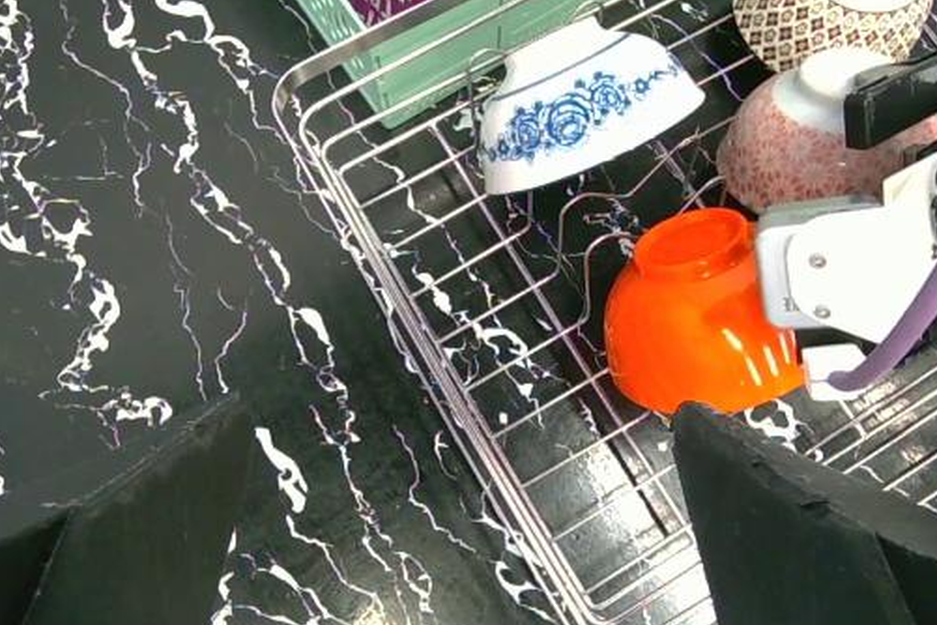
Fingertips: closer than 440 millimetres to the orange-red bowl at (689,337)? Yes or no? Yes.
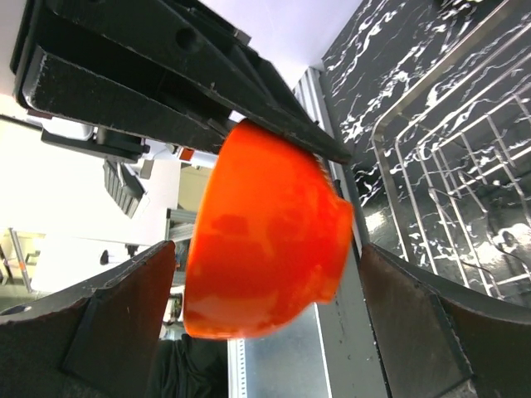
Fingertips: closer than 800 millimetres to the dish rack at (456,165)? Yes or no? Yes.
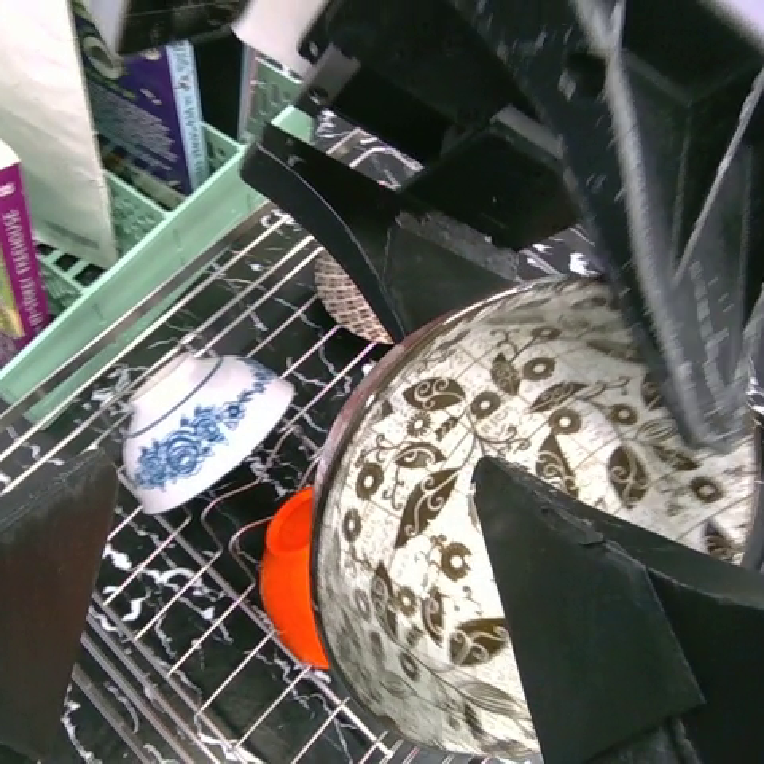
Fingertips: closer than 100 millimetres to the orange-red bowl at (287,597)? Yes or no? No.
